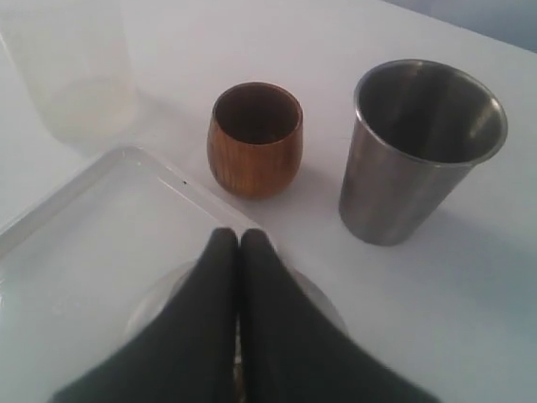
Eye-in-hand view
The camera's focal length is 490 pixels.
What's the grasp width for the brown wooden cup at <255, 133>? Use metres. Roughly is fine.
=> 0.07 m.
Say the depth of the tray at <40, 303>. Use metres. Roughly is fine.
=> 0.33 m.
